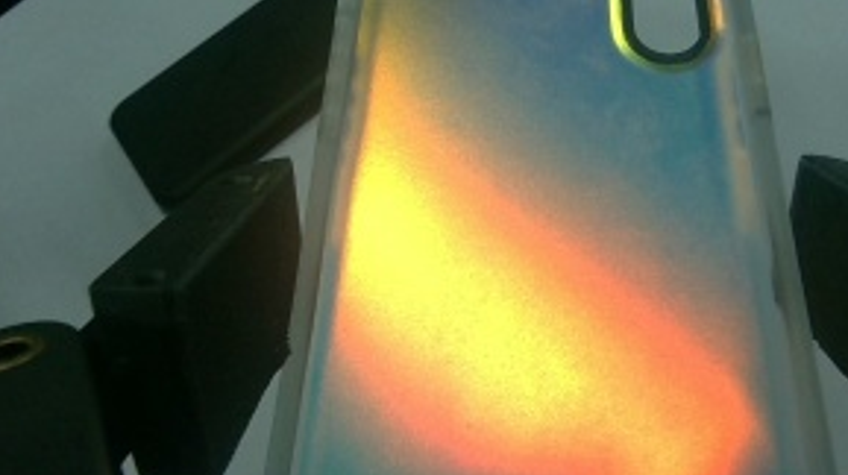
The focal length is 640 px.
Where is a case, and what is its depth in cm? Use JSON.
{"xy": [547, 406], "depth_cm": 7.6}
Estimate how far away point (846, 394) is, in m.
0.148
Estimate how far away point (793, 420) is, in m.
0.075
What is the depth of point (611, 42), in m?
0.097
